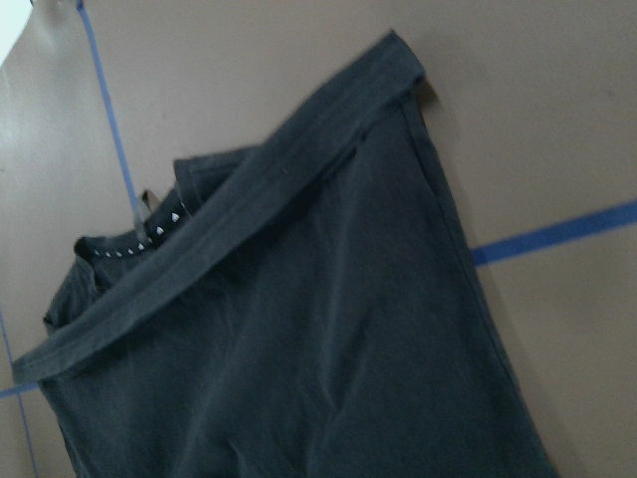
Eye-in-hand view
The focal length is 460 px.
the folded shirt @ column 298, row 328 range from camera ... 30 cm.
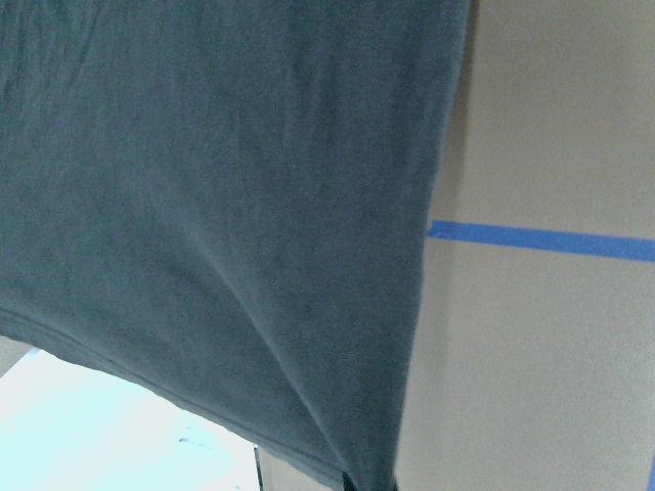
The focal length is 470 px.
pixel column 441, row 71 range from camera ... 20 cm.
